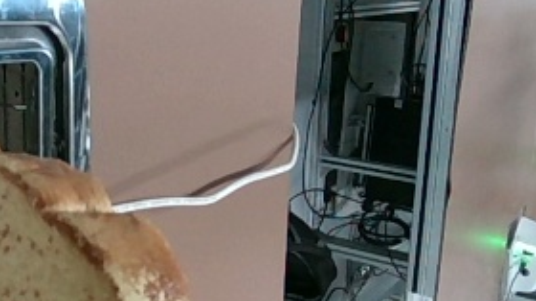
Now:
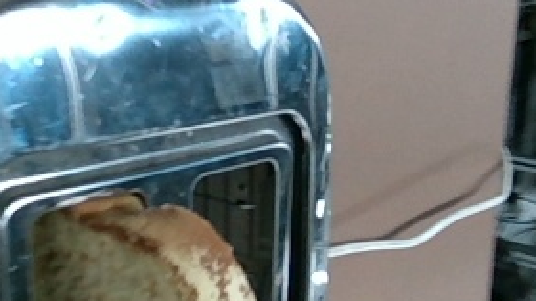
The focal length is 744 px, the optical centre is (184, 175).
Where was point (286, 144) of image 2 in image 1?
[47, 51]
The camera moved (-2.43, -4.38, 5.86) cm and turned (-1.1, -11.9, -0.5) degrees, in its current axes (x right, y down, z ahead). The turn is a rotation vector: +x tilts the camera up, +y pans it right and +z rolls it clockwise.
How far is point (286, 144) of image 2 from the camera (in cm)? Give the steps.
Match in image 1: (47, 51)
Lens distortion: small
With the camera's turn undone = (47, 51) rotated by (1.1, 11.9, 0.5) degrees = (204, 38)
Parallax in y = 38 - 144 = -106 px
Pixels from centre = 38 - 175 = -137 px
Depth = (focal length * move down - pixels from centre * move ahead) / parallax = (744 * (-4.38) - (-137) * 5.86) / (-106) = (-3258.72 - (-802.82)) / (-106) = -2455.9 / (-106) = 23.2 cm
